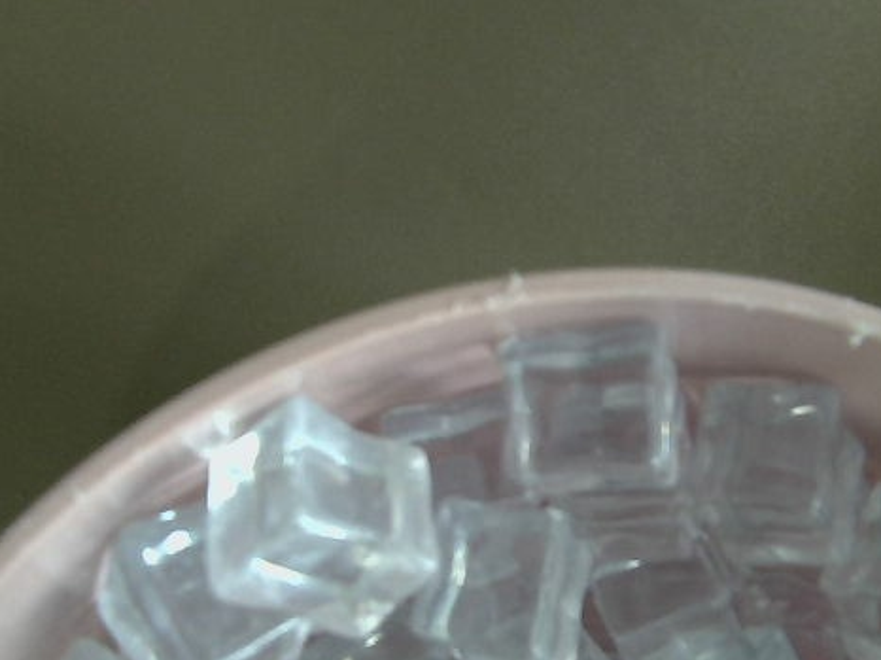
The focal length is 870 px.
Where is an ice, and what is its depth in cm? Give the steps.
Pixel: (318, 503)
Opposite edges: (209, 481), (436, 552)
Size in pixels = sqrt((436 - 209)**2 + (552 - 481)**2) = 238 px
Physical size ~ 3.1 cm
Distance = focal length * physical size / size in pixels = 870 * 3.1 / 238 = 11.3 cm
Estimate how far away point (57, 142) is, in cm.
18.5
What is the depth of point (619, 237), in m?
0.202
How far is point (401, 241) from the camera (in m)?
0.196
